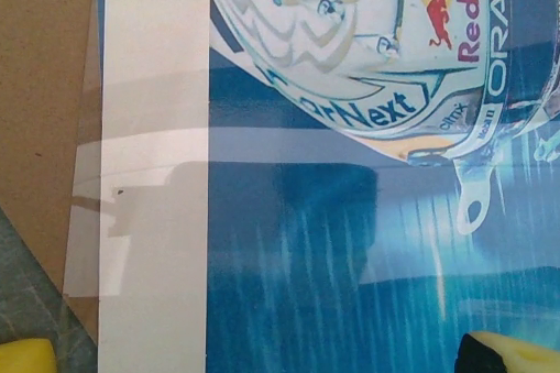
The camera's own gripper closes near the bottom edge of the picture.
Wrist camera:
Shift needed to aim at the plain brown backing board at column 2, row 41, excluding any forward motion? Round it. Answer: left 5 centimetres, up 6 centimetres
Would the gripper still be short of the plain brown backing board after advancing 3.9 centimetres in the direction it points? True or false? Answer: false
